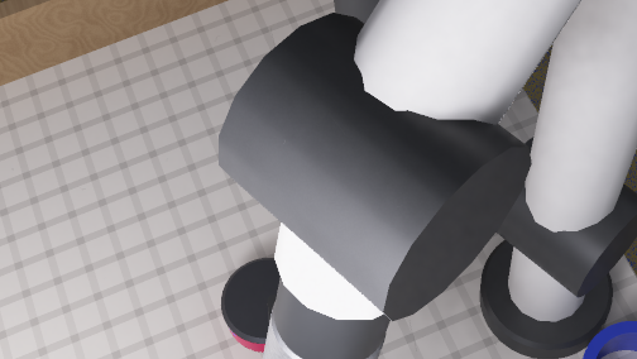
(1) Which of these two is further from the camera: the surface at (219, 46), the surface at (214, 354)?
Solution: The surface at (219, 46).
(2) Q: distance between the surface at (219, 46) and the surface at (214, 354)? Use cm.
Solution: 35.2 centimetres.
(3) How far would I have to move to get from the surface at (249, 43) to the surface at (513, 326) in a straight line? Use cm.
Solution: 43.3 centimetres.
